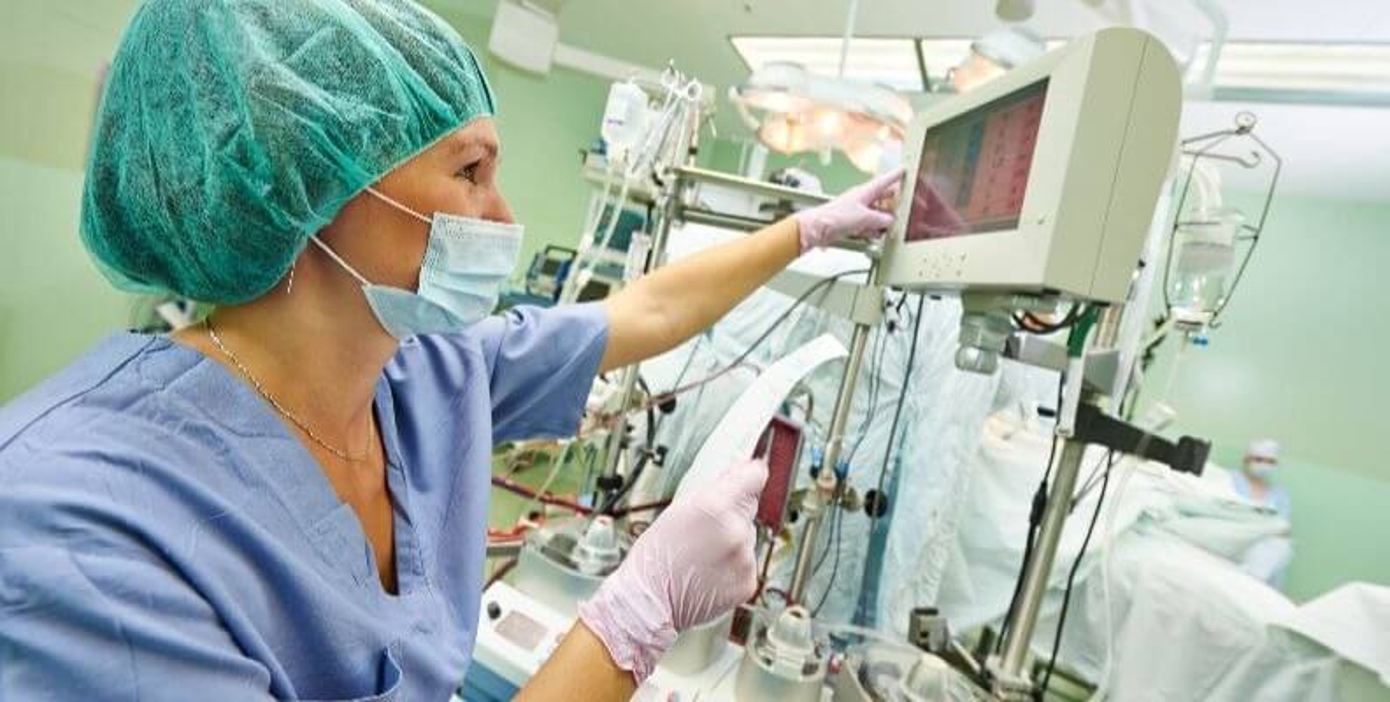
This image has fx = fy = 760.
- What's the straight distance from the spot at pixel (332, 369) over to the face mask at (444, 274)? I need it in inches. Roughly is fine.
- The Euclidean distance from the spot at pixel (332, 369) to the face mask at (444, 274) measures 4 inches.
- Say the depth of the face mask at (444, 274). I need it in inches. Roughly is fine.
- Judging by eye, the face mask at (444, 274) is 22 inches from the camera.
- Camera distance of the spot at pixel (365, 246)? I need it in inches. Roughly is fine.
- Seen from the camera, the spot at pixel (365, 246) lies at a depth of 22 inches.
